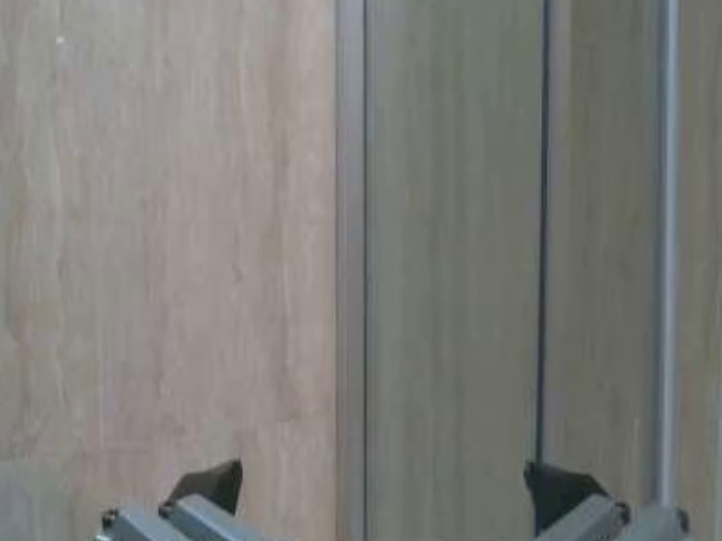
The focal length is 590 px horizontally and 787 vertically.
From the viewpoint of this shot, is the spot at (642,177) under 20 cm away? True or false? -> false
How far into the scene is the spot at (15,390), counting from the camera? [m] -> 0.72 m
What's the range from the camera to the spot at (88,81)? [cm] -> 73 cm
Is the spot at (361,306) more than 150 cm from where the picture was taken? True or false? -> false
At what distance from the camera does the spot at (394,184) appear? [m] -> 0.78 m
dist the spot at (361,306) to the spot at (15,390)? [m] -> 0.46 m
